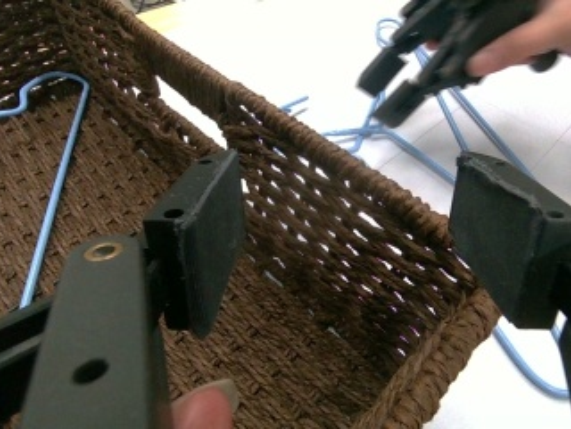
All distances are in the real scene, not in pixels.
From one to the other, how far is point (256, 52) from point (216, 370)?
1.101 feet

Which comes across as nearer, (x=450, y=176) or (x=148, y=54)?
(x=148, y=54)

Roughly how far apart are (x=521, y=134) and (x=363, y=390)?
11.44 inches

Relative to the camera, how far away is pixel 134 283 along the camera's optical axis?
0.227 ft

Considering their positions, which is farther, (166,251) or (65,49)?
(65,49)

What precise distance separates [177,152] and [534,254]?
233 mm

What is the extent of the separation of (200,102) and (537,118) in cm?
33.8

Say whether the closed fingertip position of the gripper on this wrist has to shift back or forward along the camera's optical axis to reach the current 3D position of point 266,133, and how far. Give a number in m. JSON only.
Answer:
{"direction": "forward", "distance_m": 0.075}

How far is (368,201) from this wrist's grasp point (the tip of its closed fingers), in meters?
0.047

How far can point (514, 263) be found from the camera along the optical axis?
79mm

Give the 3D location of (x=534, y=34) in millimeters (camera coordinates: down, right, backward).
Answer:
(-111, 154, -224)

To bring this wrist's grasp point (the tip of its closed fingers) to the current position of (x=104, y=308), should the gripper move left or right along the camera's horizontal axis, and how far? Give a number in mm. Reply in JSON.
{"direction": "left", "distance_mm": 43}

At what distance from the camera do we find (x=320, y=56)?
42.4cm

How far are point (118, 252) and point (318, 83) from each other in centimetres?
35.0

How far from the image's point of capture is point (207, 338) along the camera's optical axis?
0.221m

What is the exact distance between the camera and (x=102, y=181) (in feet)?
0.966

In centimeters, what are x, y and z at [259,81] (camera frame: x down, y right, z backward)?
(-13.3, -2.5, -39.0)

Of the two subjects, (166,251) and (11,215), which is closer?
(166,251)

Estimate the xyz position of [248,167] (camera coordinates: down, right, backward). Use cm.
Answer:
(-2.5, -1.9, -20.8)

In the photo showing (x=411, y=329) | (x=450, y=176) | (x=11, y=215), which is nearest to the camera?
(x=411, y=329)

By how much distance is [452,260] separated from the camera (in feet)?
0.432

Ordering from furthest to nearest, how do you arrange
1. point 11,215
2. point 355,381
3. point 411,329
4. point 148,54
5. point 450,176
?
1. point 450,176
2. point 11,215
3. point 148,54
4. point 355,381
5. point 411,329

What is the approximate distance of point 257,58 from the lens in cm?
41.7

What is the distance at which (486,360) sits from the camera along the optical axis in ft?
0.710

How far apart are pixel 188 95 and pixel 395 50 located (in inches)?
6.96

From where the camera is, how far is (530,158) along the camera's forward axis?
329 millimetres

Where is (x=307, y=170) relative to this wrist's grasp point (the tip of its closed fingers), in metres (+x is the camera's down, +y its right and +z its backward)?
(-0.015, -0.005, -0.066)
